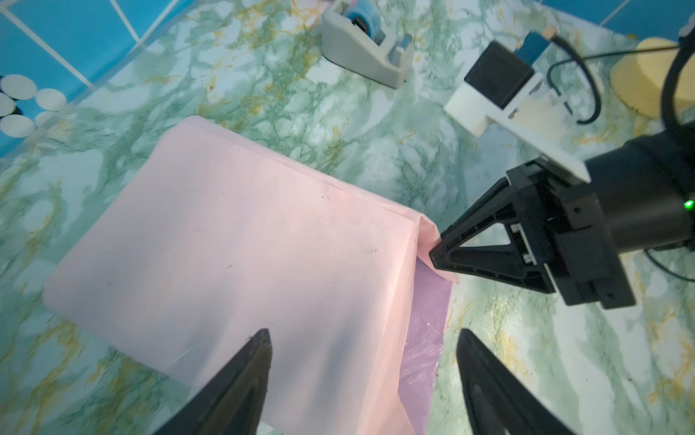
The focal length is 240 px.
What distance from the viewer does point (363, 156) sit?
28.0cm

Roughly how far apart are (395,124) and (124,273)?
0.273 metres

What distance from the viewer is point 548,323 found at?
9.09 inches

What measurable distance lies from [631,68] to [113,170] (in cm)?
64.1

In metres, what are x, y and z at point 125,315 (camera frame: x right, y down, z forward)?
(-0.138, 0.062, 0.141)

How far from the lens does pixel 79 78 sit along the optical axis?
0.995 feet

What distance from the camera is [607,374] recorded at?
0.218m

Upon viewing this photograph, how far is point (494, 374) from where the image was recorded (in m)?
0.068

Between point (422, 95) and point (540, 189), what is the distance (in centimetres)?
21.2

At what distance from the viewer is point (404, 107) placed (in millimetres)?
309

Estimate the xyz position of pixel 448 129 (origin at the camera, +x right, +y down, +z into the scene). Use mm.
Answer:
(107, -84, 302)

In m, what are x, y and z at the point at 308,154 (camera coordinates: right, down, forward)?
(-0.060, -0.051, 0.277)

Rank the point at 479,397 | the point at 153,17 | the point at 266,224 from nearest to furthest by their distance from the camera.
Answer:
1. the point at 479,397
2. the point at 266,224
3. the point at 153,17

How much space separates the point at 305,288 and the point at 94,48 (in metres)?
0.408

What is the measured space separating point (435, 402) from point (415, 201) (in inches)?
6.70

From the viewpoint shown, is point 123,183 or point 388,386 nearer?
point 388,386

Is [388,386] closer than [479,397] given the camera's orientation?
No

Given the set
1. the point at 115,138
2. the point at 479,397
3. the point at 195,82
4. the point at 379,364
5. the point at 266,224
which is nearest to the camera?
the point at 479,397

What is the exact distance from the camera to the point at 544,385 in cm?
21.3

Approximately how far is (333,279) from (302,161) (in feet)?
0.512

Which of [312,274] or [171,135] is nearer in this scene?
[312,274]

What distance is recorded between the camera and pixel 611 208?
13.0cm

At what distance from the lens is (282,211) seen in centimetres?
16.9
